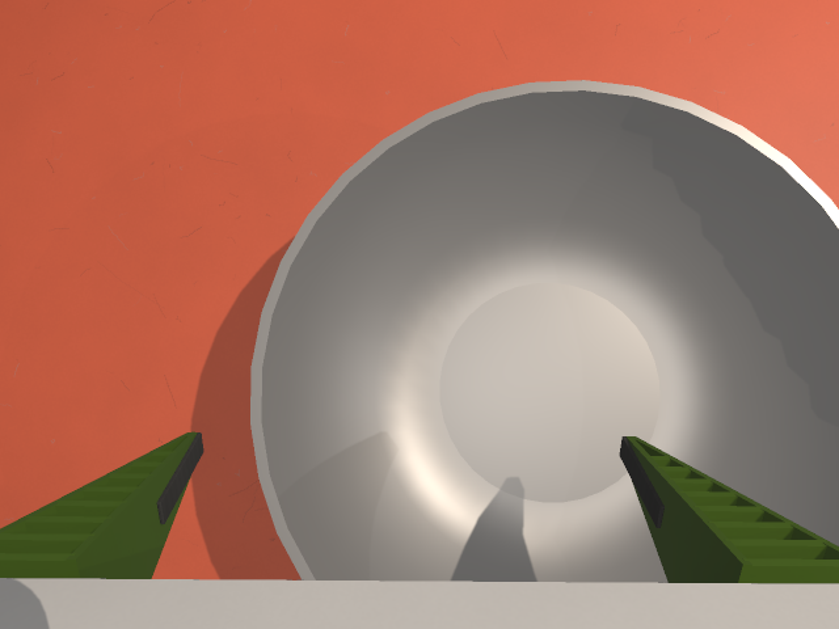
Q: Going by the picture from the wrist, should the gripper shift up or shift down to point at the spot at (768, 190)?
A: up
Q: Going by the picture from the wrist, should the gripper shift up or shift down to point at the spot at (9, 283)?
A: up
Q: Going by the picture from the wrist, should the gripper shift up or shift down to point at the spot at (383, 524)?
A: down
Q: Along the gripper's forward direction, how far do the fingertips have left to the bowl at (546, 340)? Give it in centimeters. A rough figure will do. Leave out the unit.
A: 5
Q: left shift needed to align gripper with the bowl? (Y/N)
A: N
